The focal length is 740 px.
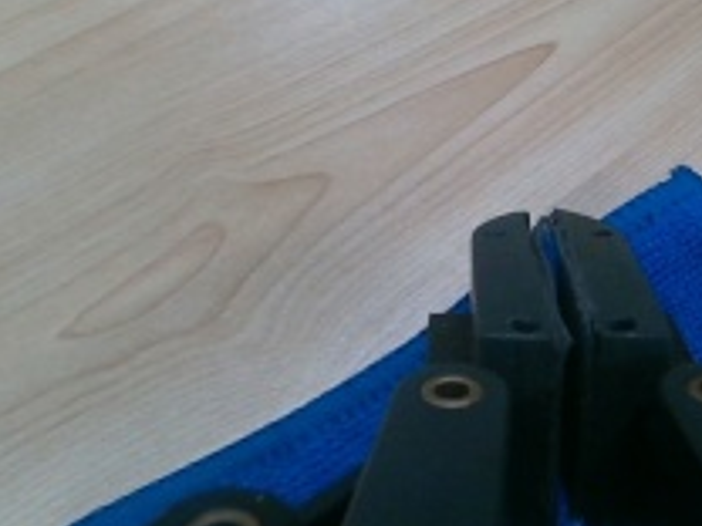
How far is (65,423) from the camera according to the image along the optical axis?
14.4 centimetres

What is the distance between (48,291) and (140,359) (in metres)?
0.02

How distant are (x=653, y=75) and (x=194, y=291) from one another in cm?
12.7

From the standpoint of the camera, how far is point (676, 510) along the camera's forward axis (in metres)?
0.07

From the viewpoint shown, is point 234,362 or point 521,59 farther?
point 521,59

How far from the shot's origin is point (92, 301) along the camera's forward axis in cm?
15.4

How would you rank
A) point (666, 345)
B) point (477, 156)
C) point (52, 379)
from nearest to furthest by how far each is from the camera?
point (666, 345) → point (52, 379) → point (477, 156)

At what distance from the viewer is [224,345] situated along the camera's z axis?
0.15m

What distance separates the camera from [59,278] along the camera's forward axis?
0.16 metres

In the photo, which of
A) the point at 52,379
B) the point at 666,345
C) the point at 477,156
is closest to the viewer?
the point at 666,345

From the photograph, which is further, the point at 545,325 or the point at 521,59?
the point at 521,59

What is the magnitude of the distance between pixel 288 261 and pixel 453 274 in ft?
0.12

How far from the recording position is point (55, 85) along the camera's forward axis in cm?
17.5

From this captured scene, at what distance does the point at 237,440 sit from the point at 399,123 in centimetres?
8.1

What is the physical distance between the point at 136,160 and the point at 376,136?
0.05 m

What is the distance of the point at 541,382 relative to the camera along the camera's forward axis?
0.08 m

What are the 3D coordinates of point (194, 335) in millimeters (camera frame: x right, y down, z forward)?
(-30, 14, 151)

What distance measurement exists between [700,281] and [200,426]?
9.9 cm

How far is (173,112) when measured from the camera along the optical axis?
173mm

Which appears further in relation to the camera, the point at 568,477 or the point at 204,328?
the point at 204,328

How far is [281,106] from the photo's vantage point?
0.573 ft

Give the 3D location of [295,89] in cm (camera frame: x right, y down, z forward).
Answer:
(-1.3, -4.1, 17.7)

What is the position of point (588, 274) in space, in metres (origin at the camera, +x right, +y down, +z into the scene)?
(0.030, 0.002, 0.091)
